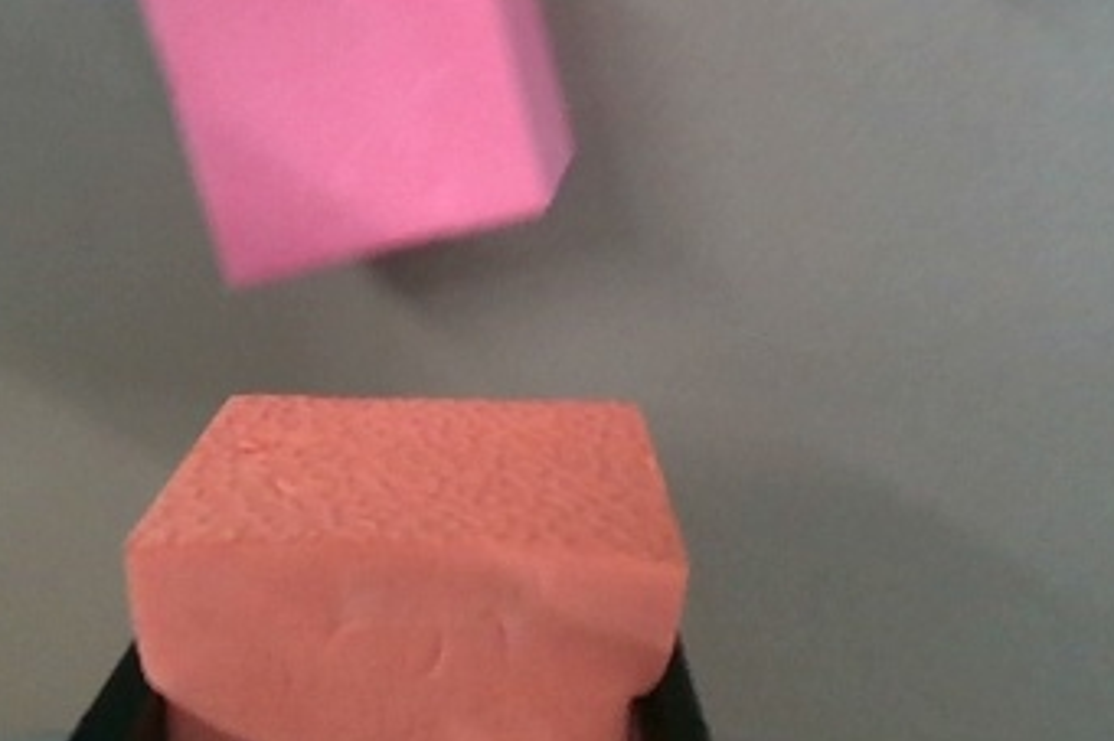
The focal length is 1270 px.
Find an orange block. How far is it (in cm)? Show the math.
Pixel: (409, 602)
Edge pixels: (168, 703), (628, 703)
Span in pixels = 628 - 168 = 460 px
Actual span ≈ 4.8 cm
Depth = focal length · actual span / span in pixels = 1270 · 4.8 / 460 = 13.3 cm
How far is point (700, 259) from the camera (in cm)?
27.4
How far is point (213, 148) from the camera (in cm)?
22.2
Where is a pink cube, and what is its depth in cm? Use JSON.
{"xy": [354, 47], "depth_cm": 21.4}
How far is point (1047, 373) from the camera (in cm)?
26.8
